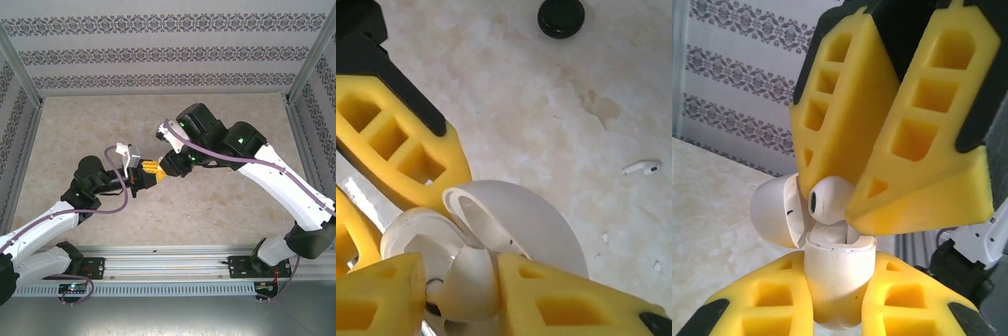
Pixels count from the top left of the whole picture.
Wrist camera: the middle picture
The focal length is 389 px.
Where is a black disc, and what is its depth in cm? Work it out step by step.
Position in the image: (562, 15)
Edge pixels: (537, 16), (584, 16)
Size in the image = 584 - 537 = 47 px
Physical size ≈ 4.9 cm
Depth = focal length * physical size / size in the image = 389 * 4.9 / 47 = 40.6 cm
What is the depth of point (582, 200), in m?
0.382
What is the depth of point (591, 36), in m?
0.415
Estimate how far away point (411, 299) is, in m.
0.077
